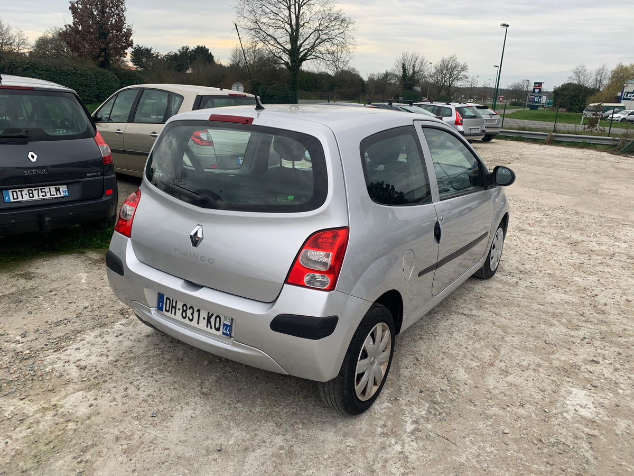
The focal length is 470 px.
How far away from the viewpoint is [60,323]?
11.3ft

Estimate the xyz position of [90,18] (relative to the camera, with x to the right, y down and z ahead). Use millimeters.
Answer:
(-17966, -17381, 37000)

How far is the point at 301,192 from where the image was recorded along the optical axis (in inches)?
90.7

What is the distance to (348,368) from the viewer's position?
240cm

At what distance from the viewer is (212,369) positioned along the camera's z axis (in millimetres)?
3014

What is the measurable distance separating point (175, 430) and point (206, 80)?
32.8m

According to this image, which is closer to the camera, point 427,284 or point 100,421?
point 100,421

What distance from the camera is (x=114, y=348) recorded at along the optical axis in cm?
318

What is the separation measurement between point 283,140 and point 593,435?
7.66 feet

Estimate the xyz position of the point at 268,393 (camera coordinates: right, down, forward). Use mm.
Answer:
(-292, 937, 2824)

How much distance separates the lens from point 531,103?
201 ft

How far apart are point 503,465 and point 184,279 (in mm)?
1889

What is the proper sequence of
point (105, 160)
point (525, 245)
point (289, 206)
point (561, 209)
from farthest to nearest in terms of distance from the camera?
point (561, 209) > point (525, 245) > point (105, 160) > point (289, 206)

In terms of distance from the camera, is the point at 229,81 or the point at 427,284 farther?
the point at 229,81

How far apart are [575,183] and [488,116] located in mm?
9861

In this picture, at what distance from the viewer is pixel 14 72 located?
23016mm

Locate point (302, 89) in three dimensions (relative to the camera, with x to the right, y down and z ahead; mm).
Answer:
(-1175, -11981, 37781)

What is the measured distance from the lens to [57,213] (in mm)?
4332

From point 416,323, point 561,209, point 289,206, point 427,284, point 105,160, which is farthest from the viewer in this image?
point 561,209

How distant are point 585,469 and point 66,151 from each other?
469cm

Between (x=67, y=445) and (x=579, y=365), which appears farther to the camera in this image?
(x=579, y=365)

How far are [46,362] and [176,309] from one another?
3.74ft

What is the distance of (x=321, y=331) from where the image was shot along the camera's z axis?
84.7 inches
